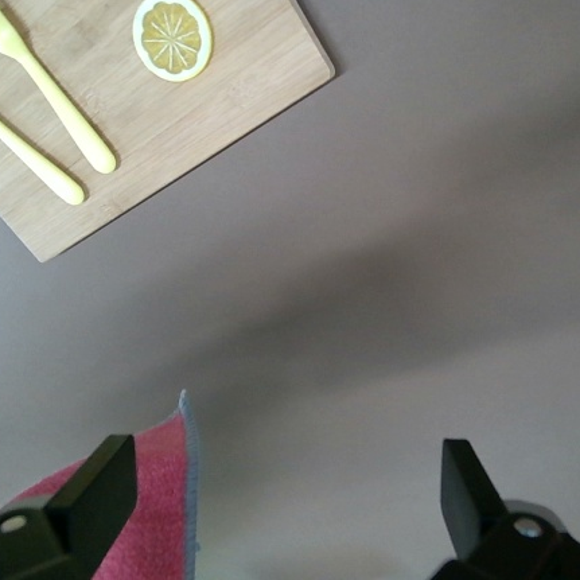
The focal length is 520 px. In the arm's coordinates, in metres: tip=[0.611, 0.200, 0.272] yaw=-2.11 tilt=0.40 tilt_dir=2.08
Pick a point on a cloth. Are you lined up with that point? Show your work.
Cloth: pixel (155, 491)
Where the gripper would land: (382, 180)
Offset right in the picture: about -0.069 m
Offset up in the picture: about -0.060 m
Picture right, in the arm's axes = (cos(yaw), sin(yaw)) = (cos(-2.11), sin(-2.11)) = (-0.513, -0.858)
Picture up, in the arm's axes = (-sin(yaw), cos(yaw)) = (0.858, -0.513)
Move = offset right * picture right + offset up * picture up = -0.069 * (-0.513, -0.858) + (-0.060) * (0.858, -0.513) = (-0.016, 0.090) m
Target = tip + move = (0.611, 0.200) + (-0.016, 0.090) = (0.595, 0.290) m
Distance to move = sqrt((-0.016)^2 + 0.090^2) = 0.091 m
Lined up (within 0.02 m)? 0.091 >= 0.02, so no
